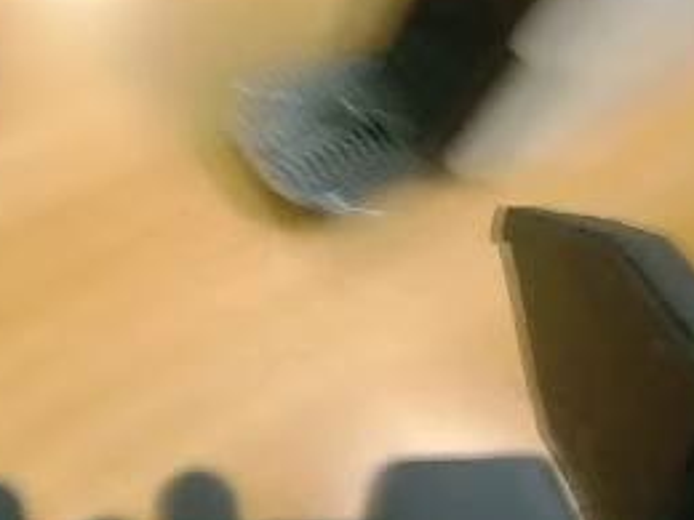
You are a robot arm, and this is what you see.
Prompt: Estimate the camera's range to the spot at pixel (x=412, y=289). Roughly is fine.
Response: approx. 40 centimeters

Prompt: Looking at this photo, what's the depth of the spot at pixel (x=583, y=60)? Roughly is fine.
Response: approx. 37 centimeters

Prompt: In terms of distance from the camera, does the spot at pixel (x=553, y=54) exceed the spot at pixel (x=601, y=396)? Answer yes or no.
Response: yes

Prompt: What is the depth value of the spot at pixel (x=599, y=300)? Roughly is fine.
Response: approx. 10 centimeters

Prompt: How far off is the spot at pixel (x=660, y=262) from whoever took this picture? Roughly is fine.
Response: approx. 10 centimeters

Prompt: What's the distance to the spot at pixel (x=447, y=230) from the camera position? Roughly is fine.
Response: approx. 42 centimeters

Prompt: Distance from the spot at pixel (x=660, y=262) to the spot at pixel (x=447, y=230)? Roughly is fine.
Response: approx. 32 centimeters

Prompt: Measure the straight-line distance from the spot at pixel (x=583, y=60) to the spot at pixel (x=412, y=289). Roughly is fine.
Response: approx. 12 centimeters

